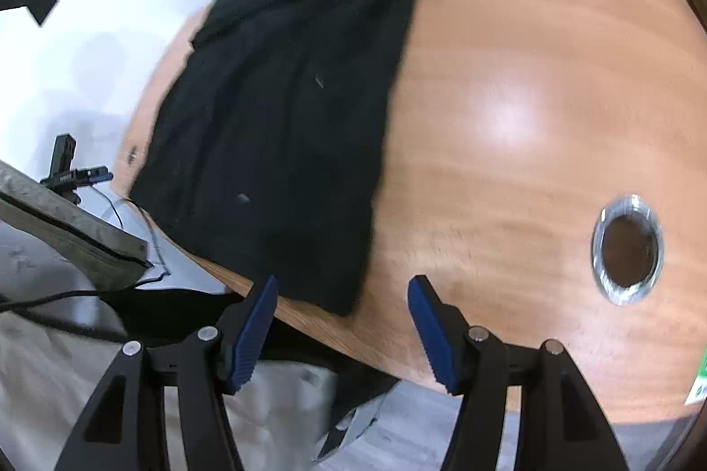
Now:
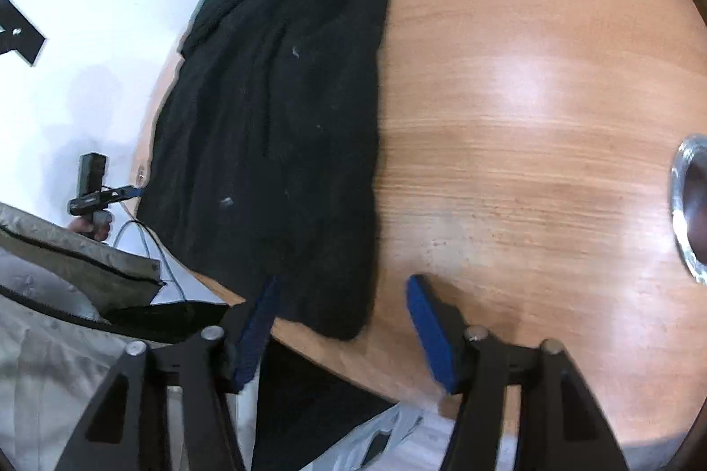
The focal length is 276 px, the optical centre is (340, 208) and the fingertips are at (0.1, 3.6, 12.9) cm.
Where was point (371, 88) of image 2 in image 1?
[379, 125]
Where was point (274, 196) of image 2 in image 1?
[288, 200]
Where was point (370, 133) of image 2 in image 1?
[375, 164]
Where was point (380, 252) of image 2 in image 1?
[371, 252]
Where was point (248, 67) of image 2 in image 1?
[270, 81]
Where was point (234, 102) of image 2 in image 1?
[253, 110]
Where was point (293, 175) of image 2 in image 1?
[306, 185]
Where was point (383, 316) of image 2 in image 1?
[369, 301]
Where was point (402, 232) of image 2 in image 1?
[390, 239]
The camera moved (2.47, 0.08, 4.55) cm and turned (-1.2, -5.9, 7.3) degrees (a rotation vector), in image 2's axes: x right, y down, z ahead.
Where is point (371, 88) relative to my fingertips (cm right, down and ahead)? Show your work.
Match in image 1: (379, 125)
Lens distortion: small
With the camera's turn undone = (379, 125) rotated by (1.2, 5.9, -7.3) degrees = (397, 111)
Disparity in x = 397 - 371 = 26 px
Pixels from centre = 397 - 340 = 57 px
Depth = (focal length · move right - pixels from centre · move ahead) / disparity = (276 · 2.47 - 57 · 4.55) / 26 = (681.72 - 259.35) / 26 = 422.37 / 26 = 16.2 cm
Right of the camera ≈ 2.0 cm
Down from the camera ≈ -7.6 cm
Offset = (right, down, depth) - fingertips = (2.0, -7.6, 16.2) - (0.1, 3.6, 12.9) = (1.9, -11.2, 3.3) cm
Between the fingers? no
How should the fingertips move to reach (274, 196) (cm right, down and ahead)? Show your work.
Match in image 1: (288, 200)
Lens distortion: small
With the camera's turn undone = (288, 200) rotated by (1.2, 5.9, -7.3) degrees = (316, 199)
Disparity in x = 316 - 274 = 42 px
Pixels from centre = 316 - 340 = -24 px
Depth = (focal length · move right - pixels from centre · move ahead) / disparity = (276 · 2.47 - (-24) · 4.55) / 42 = (681.72 - (-109.2)) / 42 = 790.92 / 42 = 18.8 cm
Right of the camera = (x - centre x) · depth / focal length = (274 - 340) · 18.8 / 276 = -4.5 cm
Down from the camera = (y - centre y) · depth / focal length = (196 - 208) · 18.8 / 276 = -0.8 cm
Offset = (right, down, depth) - fingertips = (-4.5, -0.8, 18.8) - (0.1, 3.6, 12.9) = (-4.6, -4.4, 5.9) cm
Between the fingers? no
